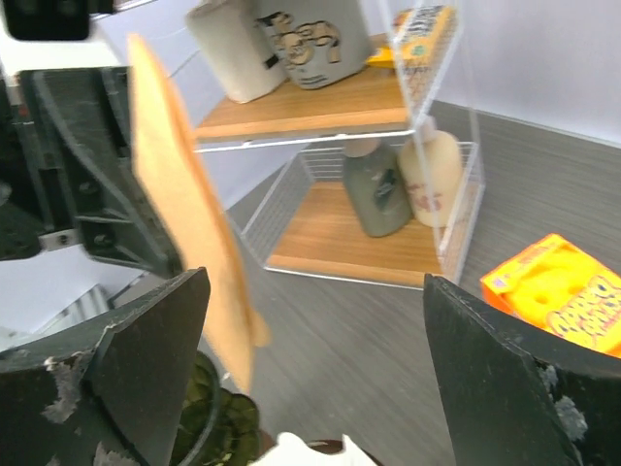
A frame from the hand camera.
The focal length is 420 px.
Input: What's the distance from my viewpoint to pixel <49, 164>?
Output: 226 mm
Input: is pixel <613, 30> closer than 210 mm to the camera
(Y/N)
Output: N
Input: Can you tell how far pixel <406, 200> is from the camera?
Output: 583 mm
Input: Determine whether pixel <577, 125> is positioned at a distance of less than 1000 mm from the camera. (Y/N)
Output: Y
Input: Figure out whether pixel <246, 333> or pixel <375, 180> is nearer the camera.
Output: pixel <246, 333>
Input: How far off is pixel <517, 197> from whoever took this picture?
Output: 578 mm
Input: Roughly how far is pixel <375, 180> from pixel <246, 333> in the actual scene?
Output: 401 mm
